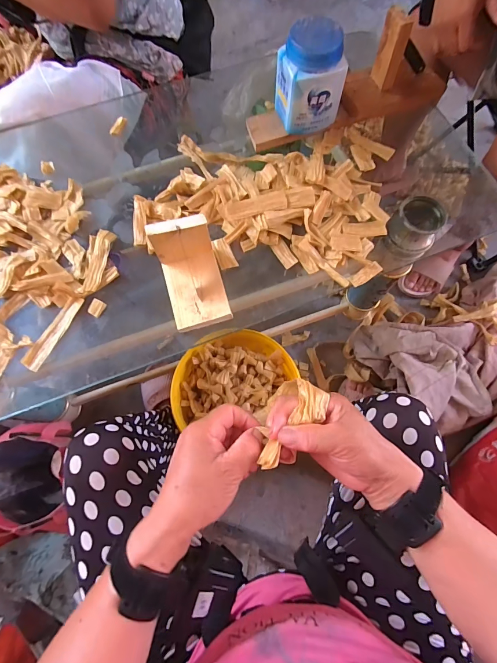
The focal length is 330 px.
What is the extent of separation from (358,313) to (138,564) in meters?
0.702

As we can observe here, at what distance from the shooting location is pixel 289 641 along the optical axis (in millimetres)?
283

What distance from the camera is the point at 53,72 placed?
0.637 meters

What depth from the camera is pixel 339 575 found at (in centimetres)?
39.7

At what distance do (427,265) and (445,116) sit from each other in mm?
574

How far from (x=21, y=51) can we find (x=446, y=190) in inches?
47.77

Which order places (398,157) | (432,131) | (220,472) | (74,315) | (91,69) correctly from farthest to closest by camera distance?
(432,131), (398,157), (91,69), (74,315), (220,472)

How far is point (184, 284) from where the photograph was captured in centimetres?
45.9

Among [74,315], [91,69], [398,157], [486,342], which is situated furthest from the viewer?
[398,157]

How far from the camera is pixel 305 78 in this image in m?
0.460

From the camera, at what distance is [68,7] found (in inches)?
23.04

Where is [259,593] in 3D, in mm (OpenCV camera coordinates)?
(12, 303, 383)

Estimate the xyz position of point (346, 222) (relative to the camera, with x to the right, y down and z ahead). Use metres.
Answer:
(0.148, -0.166, 0.500)

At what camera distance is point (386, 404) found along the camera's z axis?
0.413 m

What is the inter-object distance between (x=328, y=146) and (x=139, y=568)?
0.613 m

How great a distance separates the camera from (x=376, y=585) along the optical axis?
366mm

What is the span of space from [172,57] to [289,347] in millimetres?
754

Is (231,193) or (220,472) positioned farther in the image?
(231,193)

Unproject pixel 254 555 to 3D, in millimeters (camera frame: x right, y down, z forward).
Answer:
(12, 485, 715)

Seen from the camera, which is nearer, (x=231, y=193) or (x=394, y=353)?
(x=231, y=193)

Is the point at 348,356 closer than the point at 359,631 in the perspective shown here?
No

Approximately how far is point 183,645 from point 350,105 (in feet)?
2.574

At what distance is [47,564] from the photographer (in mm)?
609
